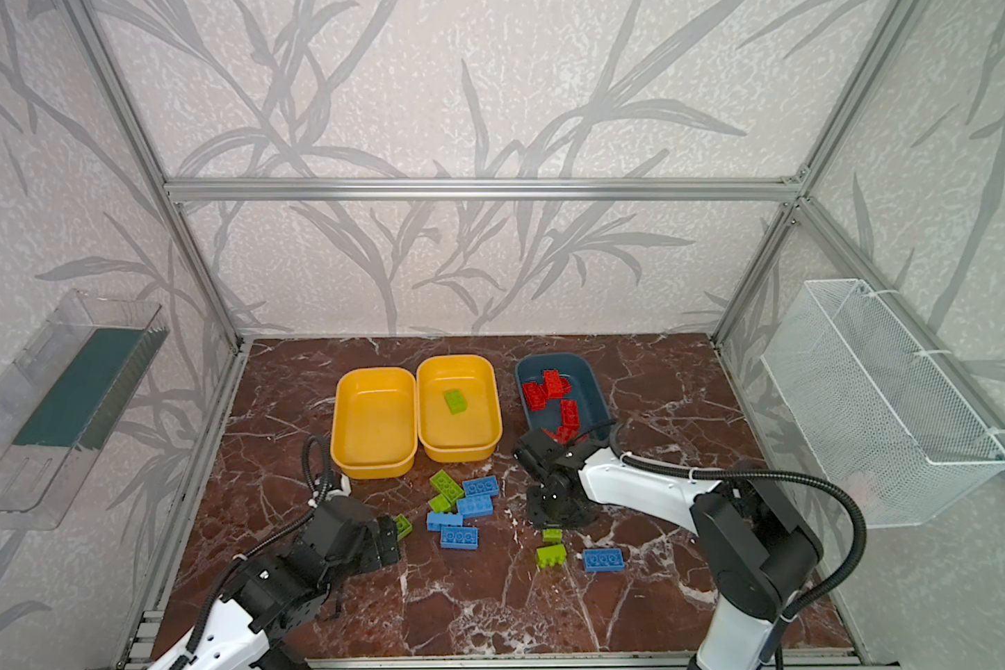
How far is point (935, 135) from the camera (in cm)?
72.2
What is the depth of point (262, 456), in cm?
102.7
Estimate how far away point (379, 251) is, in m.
1.090
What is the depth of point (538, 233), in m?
1.066
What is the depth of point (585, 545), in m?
0.906
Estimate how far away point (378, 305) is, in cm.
121.1
